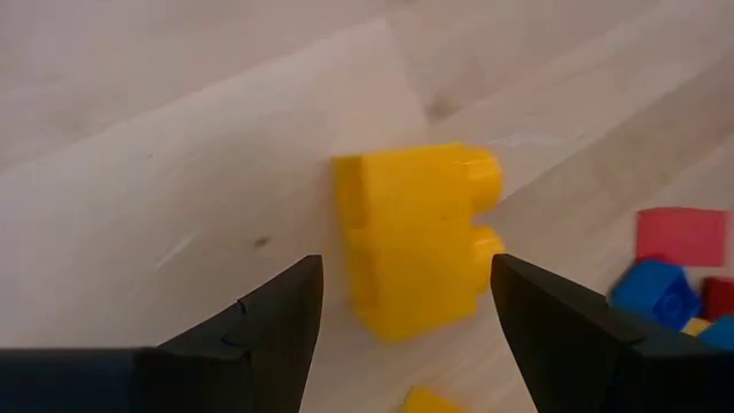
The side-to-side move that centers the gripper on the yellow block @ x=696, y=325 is 17.0 centimeters to the right.
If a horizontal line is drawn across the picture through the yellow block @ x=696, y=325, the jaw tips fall above it.
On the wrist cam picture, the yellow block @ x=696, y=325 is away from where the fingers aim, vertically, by 7.3 centimeters down.
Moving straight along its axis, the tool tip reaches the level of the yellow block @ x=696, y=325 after 7.3 centimeters.
